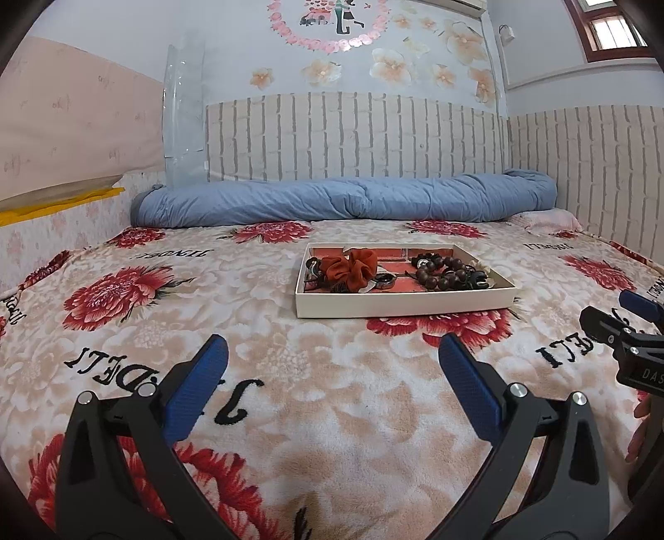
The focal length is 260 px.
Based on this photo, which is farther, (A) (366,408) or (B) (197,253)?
(B) (197,253)

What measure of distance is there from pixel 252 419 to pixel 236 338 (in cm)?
11.9

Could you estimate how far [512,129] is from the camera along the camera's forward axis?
1160mm

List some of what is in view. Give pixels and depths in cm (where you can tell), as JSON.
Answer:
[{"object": "padded panel", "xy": [62, 137]}, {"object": "rolled blue duvet", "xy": [345, 200], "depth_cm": 91.3}, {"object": "shallow cream tray", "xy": [405, 305], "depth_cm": 31.7}, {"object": "pink pillow", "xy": [548, 220], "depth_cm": 81.2}, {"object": "brown wooden bead bracelet", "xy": [442, 274]}, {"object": "rust-red scrunchie", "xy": [351, 269], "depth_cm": 36.2}]

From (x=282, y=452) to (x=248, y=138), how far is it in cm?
138.4

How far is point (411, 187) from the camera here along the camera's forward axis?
0.973 m

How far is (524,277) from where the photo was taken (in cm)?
41.5

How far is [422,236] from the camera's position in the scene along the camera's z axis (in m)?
0.692

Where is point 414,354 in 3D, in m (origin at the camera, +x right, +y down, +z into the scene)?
(0.090, 0.097, 0.255)

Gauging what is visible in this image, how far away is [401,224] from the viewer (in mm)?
872

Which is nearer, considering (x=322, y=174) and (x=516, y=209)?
(x=516, y=209)

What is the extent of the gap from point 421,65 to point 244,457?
1694 millimetres

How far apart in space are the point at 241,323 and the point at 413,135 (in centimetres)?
134.0

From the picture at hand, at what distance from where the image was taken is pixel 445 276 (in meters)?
0.392

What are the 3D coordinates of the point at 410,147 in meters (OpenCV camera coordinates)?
(0.433, -0.639, 1.257)

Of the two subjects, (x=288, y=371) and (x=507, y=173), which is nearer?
(x=288, y=371)

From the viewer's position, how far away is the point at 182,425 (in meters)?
0.061

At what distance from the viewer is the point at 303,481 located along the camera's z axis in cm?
12.4
